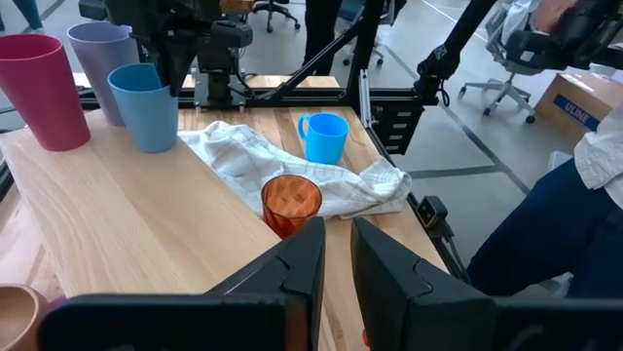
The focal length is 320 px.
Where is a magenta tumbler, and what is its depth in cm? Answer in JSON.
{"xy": [44, 89], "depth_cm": 36.5}
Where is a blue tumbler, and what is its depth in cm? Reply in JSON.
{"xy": [147, 105], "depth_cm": 38.8}
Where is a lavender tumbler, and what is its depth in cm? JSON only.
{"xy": [102, 58], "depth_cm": 40.0}
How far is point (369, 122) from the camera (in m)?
0.842
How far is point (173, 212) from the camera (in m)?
0.369
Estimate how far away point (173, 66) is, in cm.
37.6
